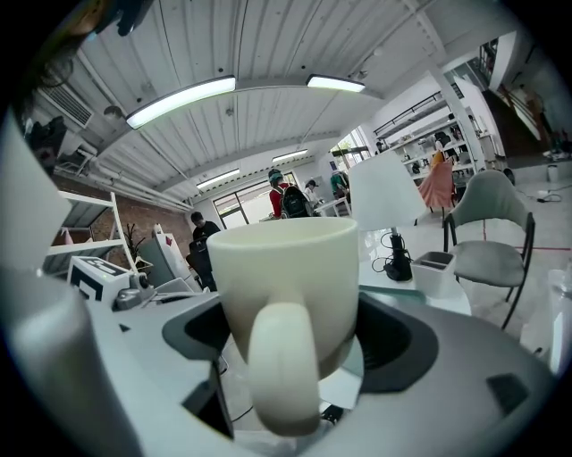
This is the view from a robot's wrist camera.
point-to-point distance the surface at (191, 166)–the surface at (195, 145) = 75 centimeters
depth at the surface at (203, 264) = 174 centimeters
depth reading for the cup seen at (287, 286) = 5 centimeters
